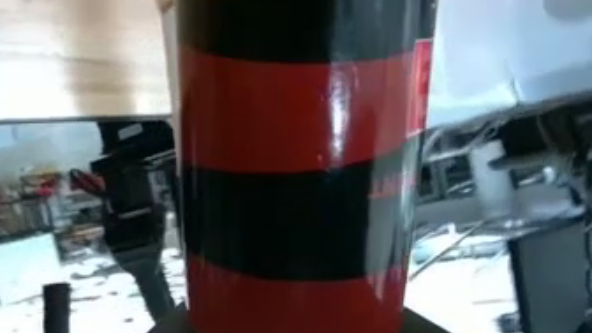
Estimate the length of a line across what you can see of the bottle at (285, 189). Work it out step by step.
Real size ≈ 3.1 cm
Edges: (182, 189), (413, 189)
Size in the image = 413 - 182 = 231 px
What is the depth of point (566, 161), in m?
0.522
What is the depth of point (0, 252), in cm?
493.7
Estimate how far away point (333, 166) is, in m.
0.068
